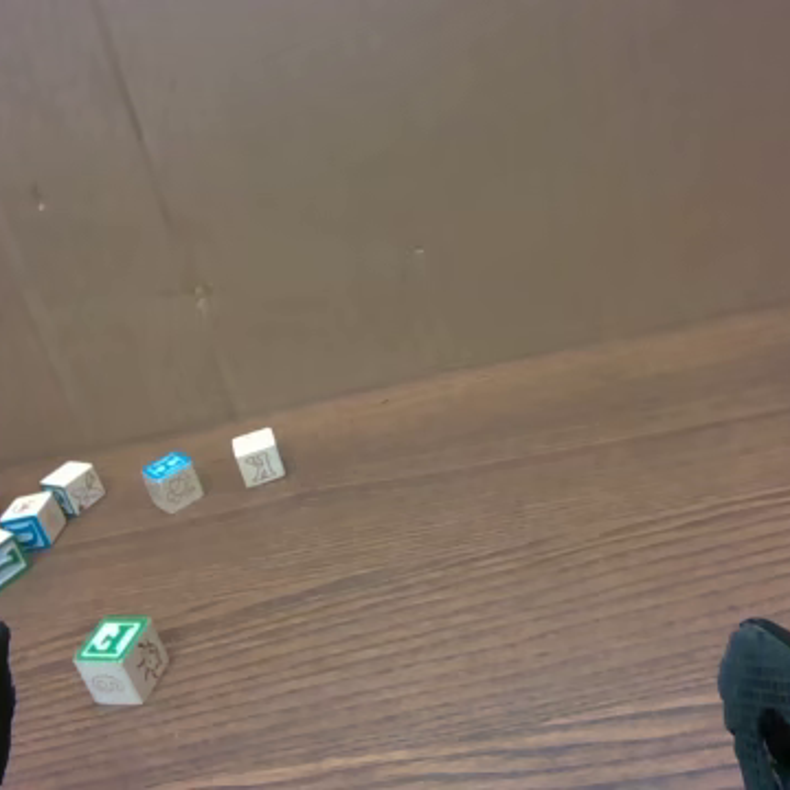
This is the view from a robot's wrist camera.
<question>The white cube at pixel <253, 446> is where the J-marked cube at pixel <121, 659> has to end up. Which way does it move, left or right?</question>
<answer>right</answer>
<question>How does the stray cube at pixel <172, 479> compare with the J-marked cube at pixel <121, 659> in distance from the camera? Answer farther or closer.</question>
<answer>farther</answer>
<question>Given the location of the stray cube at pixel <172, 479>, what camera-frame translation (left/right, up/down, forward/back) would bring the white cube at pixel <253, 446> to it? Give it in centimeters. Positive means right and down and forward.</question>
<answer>-5.7, +2.3, -0.7</answer>
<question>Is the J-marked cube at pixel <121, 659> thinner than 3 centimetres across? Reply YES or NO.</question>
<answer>NO</answer>
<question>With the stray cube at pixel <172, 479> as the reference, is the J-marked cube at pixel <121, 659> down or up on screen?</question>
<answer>down</answer>
